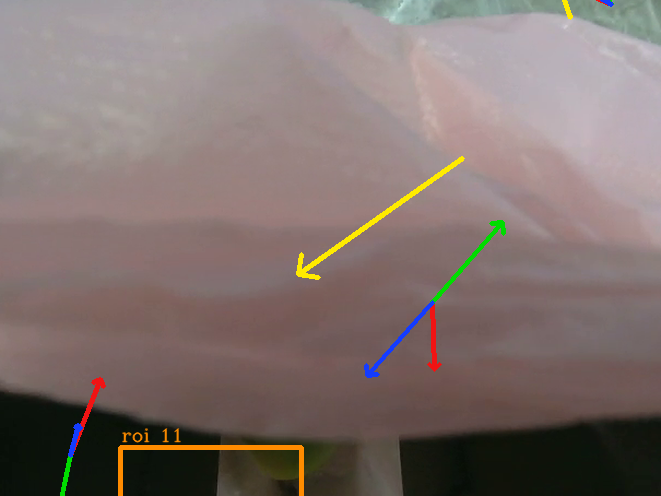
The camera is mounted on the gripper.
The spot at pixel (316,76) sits 16.7 centimetres from the camera.
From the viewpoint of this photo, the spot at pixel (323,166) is 15.1 centimetres away.
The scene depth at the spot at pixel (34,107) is 13.9 centimetres.
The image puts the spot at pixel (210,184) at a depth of 13.9 centimetres.
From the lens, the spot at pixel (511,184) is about 18.1 centimetres away.
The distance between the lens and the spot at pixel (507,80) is 18.8 centimetres.
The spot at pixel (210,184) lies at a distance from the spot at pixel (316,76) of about 6.4 centimetres.
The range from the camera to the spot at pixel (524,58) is 19.7 centimetres.
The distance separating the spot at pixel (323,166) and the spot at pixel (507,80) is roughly 10.0 centimetres.
